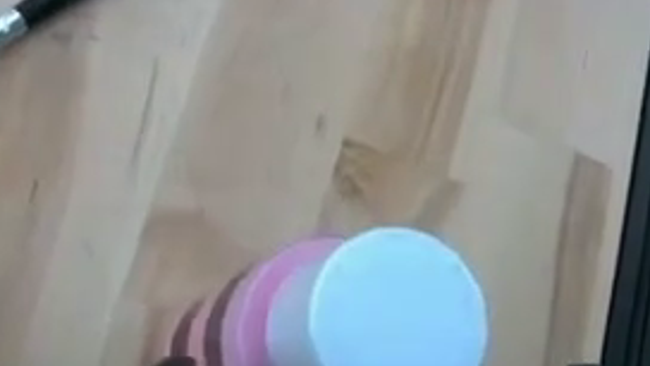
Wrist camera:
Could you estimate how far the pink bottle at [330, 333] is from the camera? The camera sees the pink bottle at [330, 333] at a depth of 0.113 m.
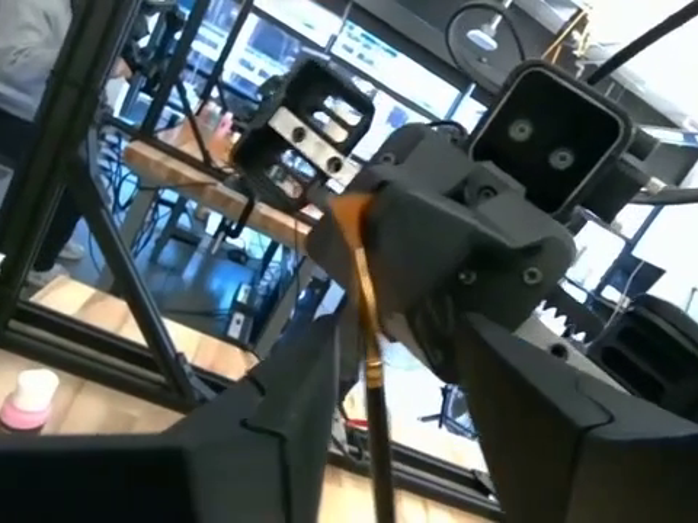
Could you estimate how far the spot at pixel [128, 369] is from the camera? The camera sees the spot at pixel [128, 369] at a depth of 0.565 m.
